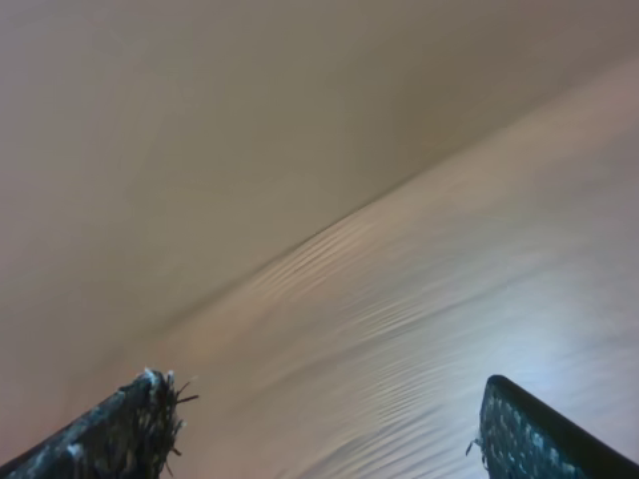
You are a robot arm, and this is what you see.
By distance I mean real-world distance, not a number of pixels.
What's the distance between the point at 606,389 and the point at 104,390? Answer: 27.7 inches
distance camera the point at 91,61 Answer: 12.7 inches
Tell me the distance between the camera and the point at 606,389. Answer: 14.5 inches
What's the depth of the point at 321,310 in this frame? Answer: 21.6 inches
